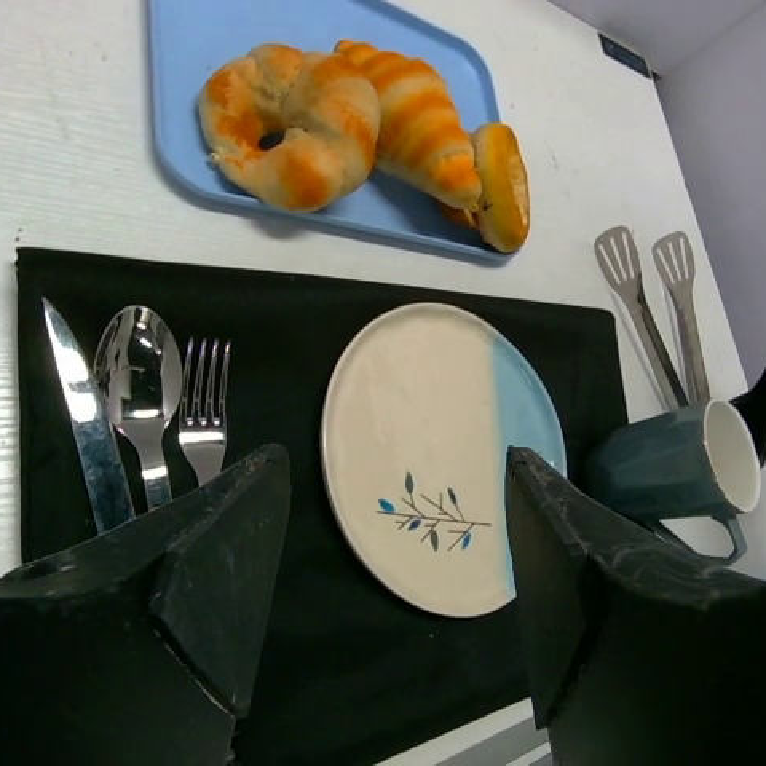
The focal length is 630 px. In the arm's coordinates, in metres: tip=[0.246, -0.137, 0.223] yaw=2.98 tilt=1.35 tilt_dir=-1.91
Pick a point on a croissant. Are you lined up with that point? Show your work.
Croissant: pixel (423, 144)
Going straight down, the gripper lands at: (144, 555)
Offset right in the image ≈ 0.116 m
Offset up in the image ≈ 0.275 m
Image right, in the arm's axes = (cos(yaw), sin(yaw)) = (cos(2.98), sin(2.98)) = (-0.987, 0.161)
Image up, in the arm's axes = (-sin(yaw), cos(yaw)) = (-0.161, -0.987)
Move = offset right * image right + offset up * image up = 0.116 * (-0.987, 0.161) + 0.275 * (-0.161, -0.987) = (-0.159, -0.253) m
Goal = tip + move = (0.246, -0.137) + (-0.159, -0.253) = (0.087, -0.390) m
Length of the move = sqrt((-0.159)^2 + (-0.253)^2) = 0.299 m
Lined up (within 0.02 m)? 0.299 >= 0.02, so no
